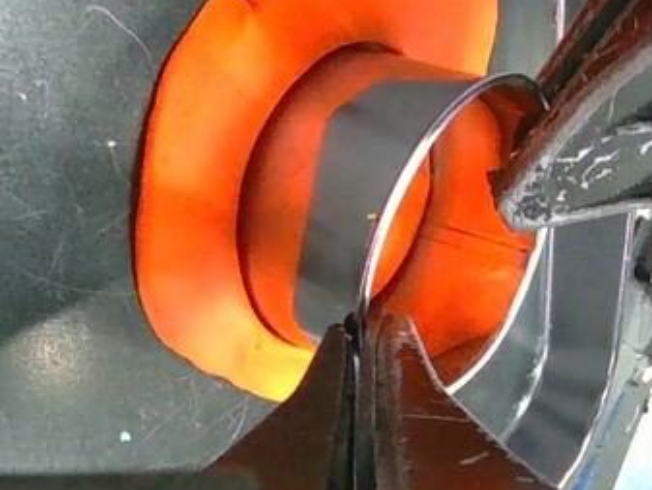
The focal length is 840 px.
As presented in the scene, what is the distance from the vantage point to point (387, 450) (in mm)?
88

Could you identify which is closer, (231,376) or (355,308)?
(355,308)

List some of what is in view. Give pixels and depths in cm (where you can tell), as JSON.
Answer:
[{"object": "dough", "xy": [204, 152], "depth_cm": 14.7}, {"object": "ring cutter", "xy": [358, 200]}]

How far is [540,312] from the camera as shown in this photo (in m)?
0.304

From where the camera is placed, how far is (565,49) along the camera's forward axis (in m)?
0.163

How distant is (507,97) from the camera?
0.552 ft

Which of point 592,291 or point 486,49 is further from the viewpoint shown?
point 592,291

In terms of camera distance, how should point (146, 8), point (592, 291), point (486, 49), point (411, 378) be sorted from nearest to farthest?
point (411, 378), point (146, 8), point (486, 49), point (592, 291)

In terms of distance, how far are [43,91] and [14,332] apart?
37 mm

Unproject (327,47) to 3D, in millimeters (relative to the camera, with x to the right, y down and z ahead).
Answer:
(1, -39, 164)

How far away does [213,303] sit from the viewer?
162 mm

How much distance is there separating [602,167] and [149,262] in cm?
9.4

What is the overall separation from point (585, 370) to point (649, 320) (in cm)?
11.2

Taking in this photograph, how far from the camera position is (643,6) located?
14.0 cm

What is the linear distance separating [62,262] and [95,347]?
0.018 m

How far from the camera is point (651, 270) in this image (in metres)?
0.374

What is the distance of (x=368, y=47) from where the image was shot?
0.569 ft

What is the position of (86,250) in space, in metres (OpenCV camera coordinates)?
(-0.039, 0.001, 0.138)
